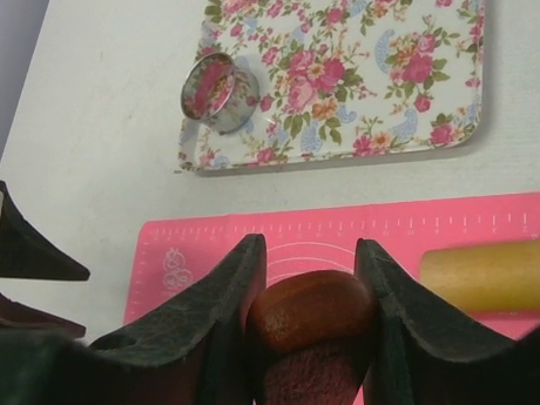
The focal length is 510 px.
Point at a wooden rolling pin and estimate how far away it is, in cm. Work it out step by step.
Pixel: (530, 274)
Opposite edges: (507, 242), (510, 310)
Span in pixels = sqrt((510 - 507)**2 + (310 - 242)**2) = 68 px
Real span ~ 3.8 cm
Distance from the camera = focal length * real span / span in pixels = 510 * 3.8 / 68 = 28.5 cm
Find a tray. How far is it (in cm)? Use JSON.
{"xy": [350, 24], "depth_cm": 44.2}
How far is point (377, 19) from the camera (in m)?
0.43
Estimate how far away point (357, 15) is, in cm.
44.1
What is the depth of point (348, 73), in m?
0.43
